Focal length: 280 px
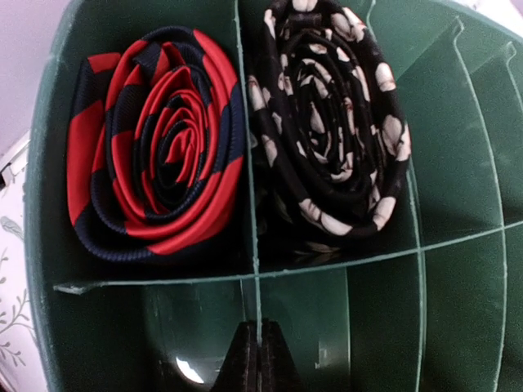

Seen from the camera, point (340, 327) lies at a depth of 0.145 metres.
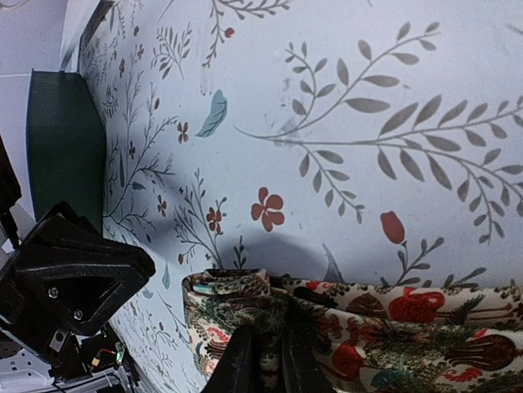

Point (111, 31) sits 0.229 metres from the camera.
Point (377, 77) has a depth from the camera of 0.068 metres.
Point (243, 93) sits 0.105 metres from the camera.
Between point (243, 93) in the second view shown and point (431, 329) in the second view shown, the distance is 0.102 metres.
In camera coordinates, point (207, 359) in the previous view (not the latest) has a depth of 0.136 metres.
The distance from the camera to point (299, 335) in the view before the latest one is 0.146 metres.
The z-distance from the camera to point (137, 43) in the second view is 0.178 metres.
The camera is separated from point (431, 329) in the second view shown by 0.058 metres.
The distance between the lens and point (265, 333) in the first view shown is 0.083 metres.
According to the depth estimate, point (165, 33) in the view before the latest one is 0.093 metres from the camera.
